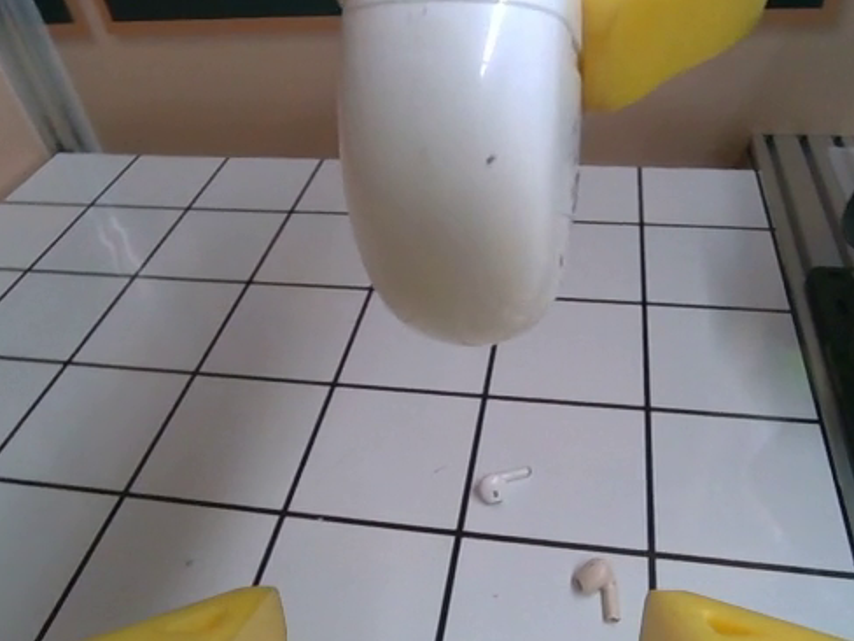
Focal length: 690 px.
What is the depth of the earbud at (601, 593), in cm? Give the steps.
Real span ≈ 3.0 cm
Opposite edges: (586, 562), (615, 620)
Span in the image = √((615 - 586)² + (620 - 562)²) = 65 px
Distance = focal length × real span / span in the image = 690 × 3.0 / 65 = 31.8 cm
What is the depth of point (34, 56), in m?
0.706
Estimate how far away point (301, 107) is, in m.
0.712
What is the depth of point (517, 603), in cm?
34.0
